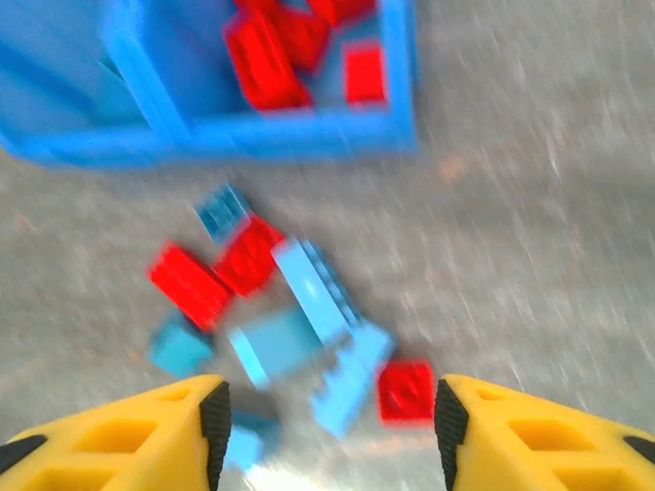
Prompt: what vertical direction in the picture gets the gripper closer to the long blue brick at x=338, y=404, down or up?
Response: down

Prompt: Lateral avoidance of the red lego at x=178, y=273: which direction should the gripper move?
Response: right

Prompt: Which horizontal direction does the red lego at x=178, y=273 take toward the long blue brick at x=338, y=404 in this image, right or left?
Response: right

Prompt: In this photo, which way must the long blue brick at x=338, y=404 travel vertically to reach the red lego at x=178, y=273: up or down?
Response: up

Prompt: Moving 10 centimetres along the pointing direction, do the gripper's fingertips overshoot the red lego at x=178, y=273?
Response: No.

